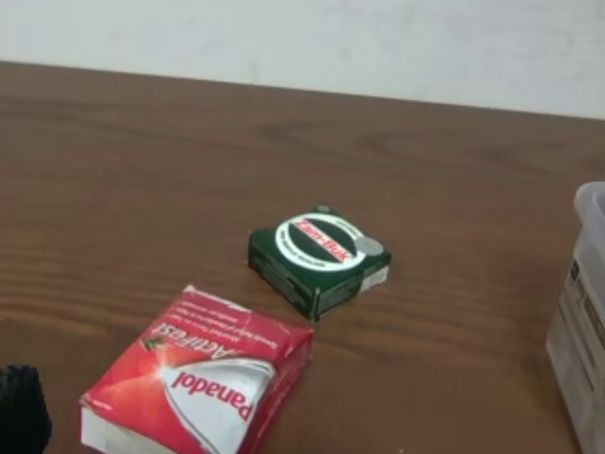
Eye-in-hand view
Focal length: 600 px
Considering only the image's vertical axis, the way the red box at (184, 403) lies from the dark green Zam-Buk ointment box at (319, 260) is down.
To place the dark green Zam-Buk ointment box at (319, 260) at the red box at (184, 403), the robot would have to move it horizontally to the left in the image.
